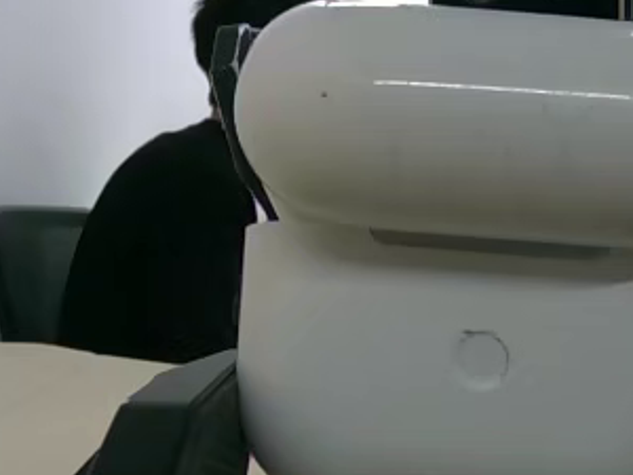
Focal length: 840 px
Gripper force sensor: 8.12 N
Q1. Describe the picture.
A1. A white, rounded case with its lid partly open fills much of the close-up view, with dark gripper parts beside it and a person in black sitting behind.

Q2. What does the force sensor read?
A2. 8.12 N

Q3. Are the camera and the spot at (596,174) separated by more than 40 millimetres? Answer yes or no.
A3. yes

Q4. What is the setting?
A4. It is indoors at a light-coloured table, with a pale wall behind.

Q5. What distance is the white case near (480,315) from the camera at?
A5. 84 millimetres

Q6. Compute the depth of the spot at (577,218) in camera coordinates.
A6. 78 millimetres

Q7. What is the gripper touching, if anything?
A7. It seems to be holding or touching a white, rounded case.

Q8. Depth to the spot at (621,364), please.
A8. 82 millimetres

